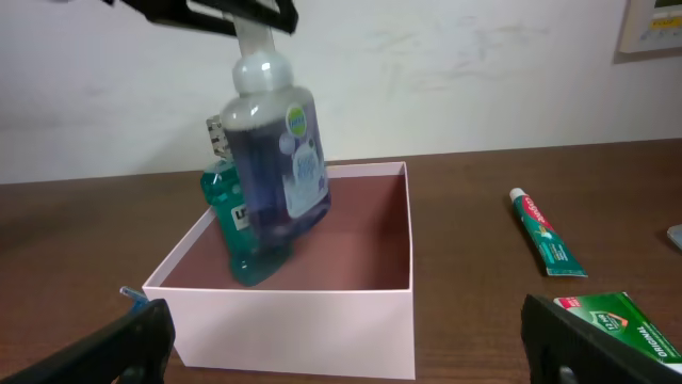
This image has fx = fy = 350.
> Compute the depth of the surface at (410, 129) in camera coordinates. Roughly is fine. Spell it out.
sixty centimetres
> Which is the more distant of the blue soap bottle at (271, 160) and the teal bottle at (252, 265)?
the teal bottle
> Now determine: the surface at (252, 308) or the surface at (532, 367), which is farther from the camera?
the surface at (252, 308)
> camera to the surface at (41, 33) distance pls
Roughly is fine. Spell it out.
fifty-nine centimetres
> Depth-wise, how much farther is the surface at (215, 158) than the surface at (67, 289)? Roughly is fine. Spell it out.
twenty-seven centimetres
> What is the depth value of the surface at (42, 169)? Roughly is fine. Spell it out.
seventy-four centimetres
> how far is the blue soap bottle at (271, 160) from the surface at (252, 308) in real life
Roughly is fine. Spell it out.
ten centimetres
